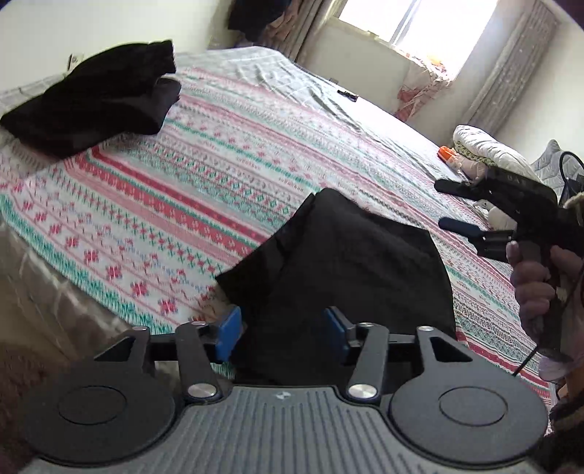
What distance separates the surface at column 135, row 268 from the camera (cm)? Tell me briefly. The depth is 22.6 centimetres.
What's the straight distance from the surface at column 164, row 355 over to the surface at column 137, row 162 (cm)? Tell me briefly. Somewhere around 31.8 centimetres.
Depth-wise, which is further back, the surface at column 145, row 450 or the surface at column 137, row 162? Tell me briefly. I'd go with the surface at column 137, row 162.
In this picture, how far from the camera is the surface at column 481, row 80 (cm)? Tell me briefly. 175.1 centimetres from the camera.
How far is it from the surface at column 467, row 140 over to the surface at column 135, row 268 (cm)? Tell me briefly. They're about 170.5 centimetres apart.
